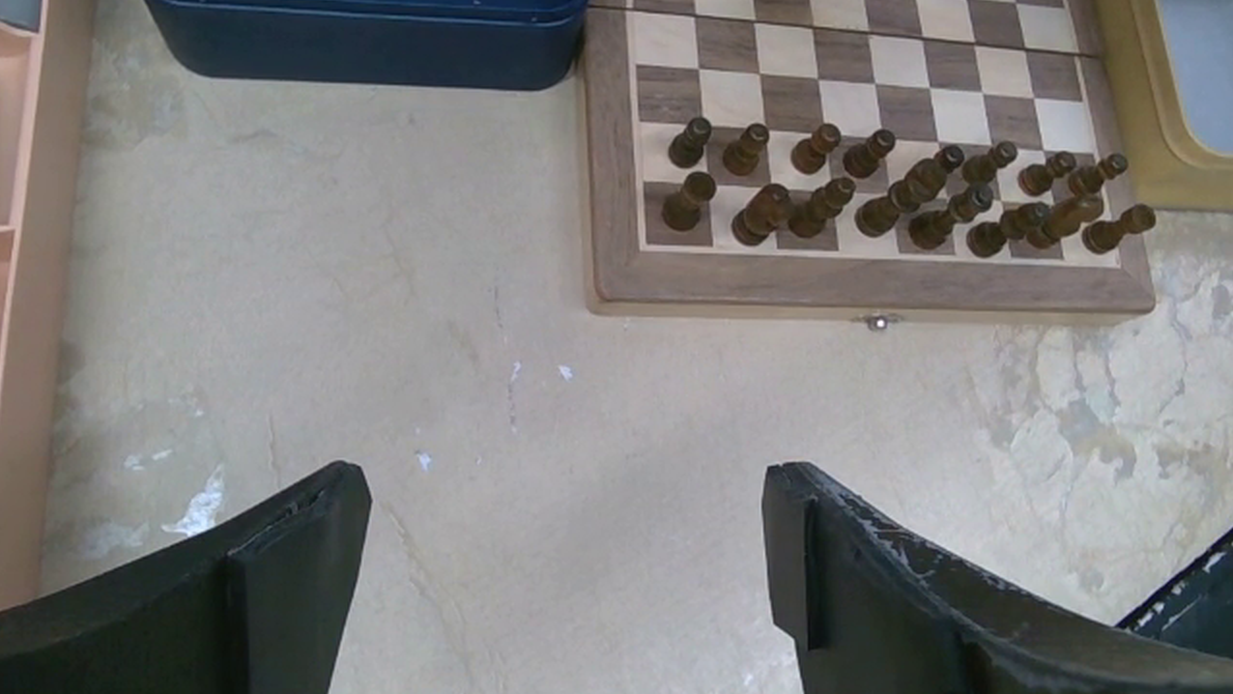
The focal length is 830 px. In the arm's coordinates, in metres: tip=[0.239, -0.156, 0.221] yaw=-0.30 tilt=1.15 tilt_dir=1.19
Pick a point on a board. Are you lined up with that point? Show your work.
Board: pixel (741, 70)
Where the gripper would land if it went straight down: (500, 553)
Offset right in the picture ≈ 0.101 m
Offset up in the picture ≈ 0.224 m
Picture right, in the arm's axes = (cos(yaw), sin(yaw)) = (cos(-0.30), sin(-0.30)) = (0.955, -0.296)
Picture up, in the arm's axes = (-sin(yaw), cos(yaw)) = (0.296, 0.955)
Move = offset right × picture right + offset up × picture up = 0.101 × (0.955, -0.296) + 0.224 × (0.296, 0.955) = (0.163, 0.184) m
Goal = tip + move = (0.239, -0.156) + (0.163, 0.184) = (0.402, 0.028) m
Length of the move = √(0.163² + 0.184²) = 0.246 m
Lined up (within 0.02 m)? 0.246 ≥ 0.02, so no
